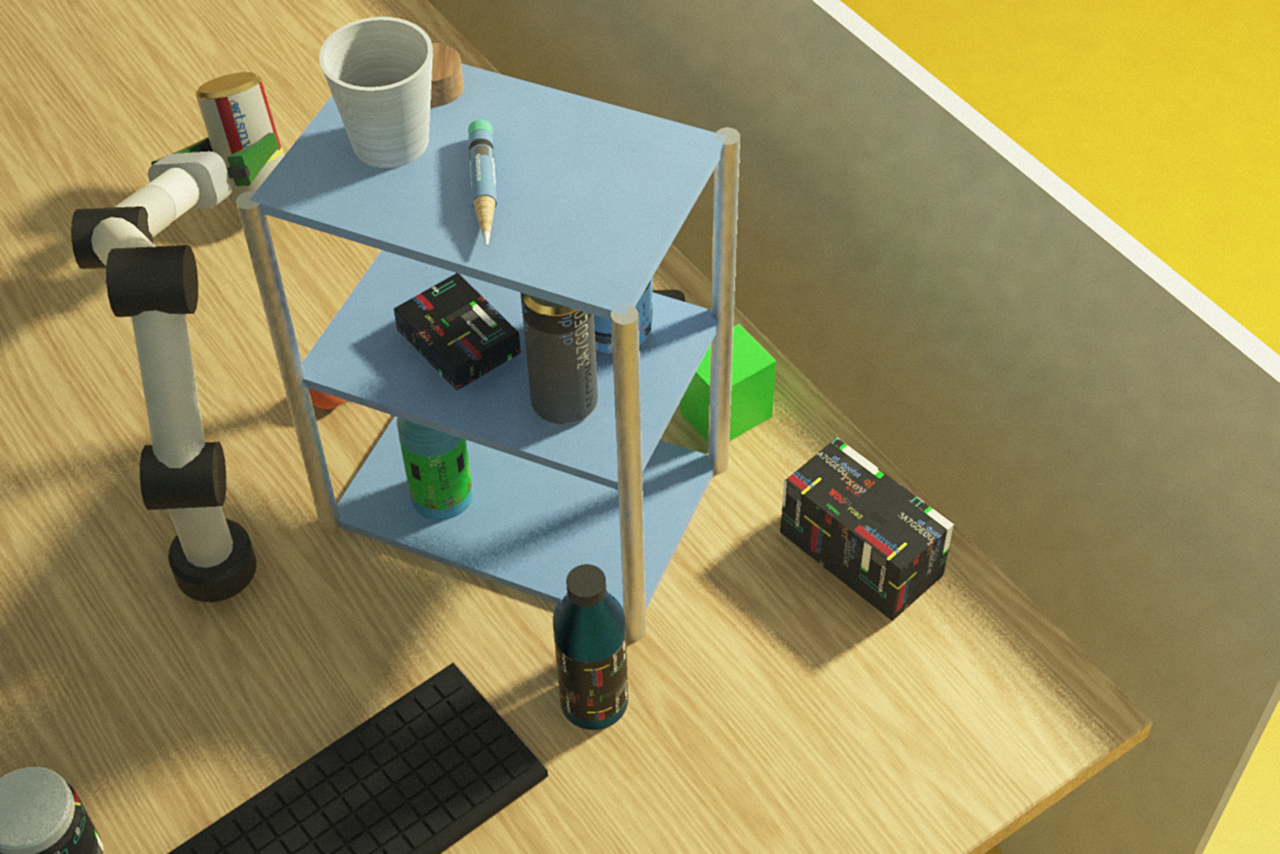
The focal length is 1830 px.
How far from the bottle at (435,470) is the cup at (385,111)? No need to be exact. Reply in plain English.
Measured in 3D, the distance from the cup at (385,111) to the bottle at (435,470) is 0.4 m.
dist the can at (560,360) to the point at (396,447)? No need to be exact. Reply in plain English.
A string stretched from the can at (560,360) to the point at (396,447) would measure 0.3 m.
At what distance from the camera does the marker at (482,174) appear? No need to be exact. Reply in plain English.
Seen from the camera, the marker at (482,174) lies at a depth of 1.3 m.
